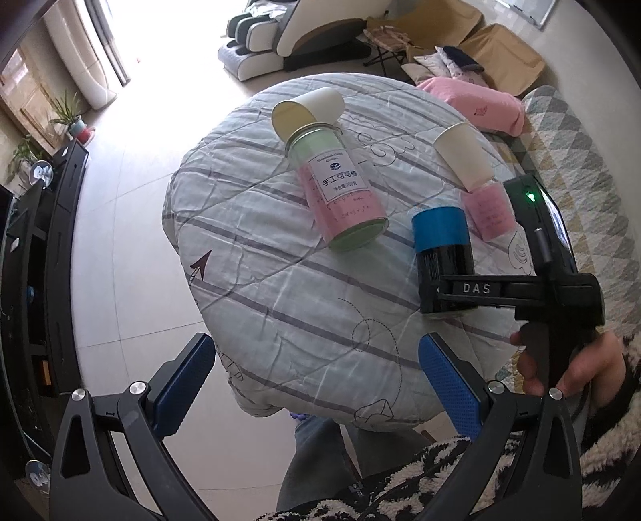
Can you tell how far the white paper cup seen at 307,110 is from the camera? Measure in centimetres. 24 cm from the camera.
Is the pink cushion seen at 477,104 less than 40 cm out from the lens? No.
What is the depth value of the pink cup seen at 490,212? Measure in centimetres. About 25 cm from the camera.
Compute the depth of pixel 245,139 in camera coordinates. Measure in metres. The depth is 0.30 m.
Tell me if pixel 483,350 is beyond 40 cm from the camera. No.
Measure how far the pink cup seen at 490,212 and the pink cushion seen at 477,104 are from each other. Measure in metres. Roughly 0.82 m.
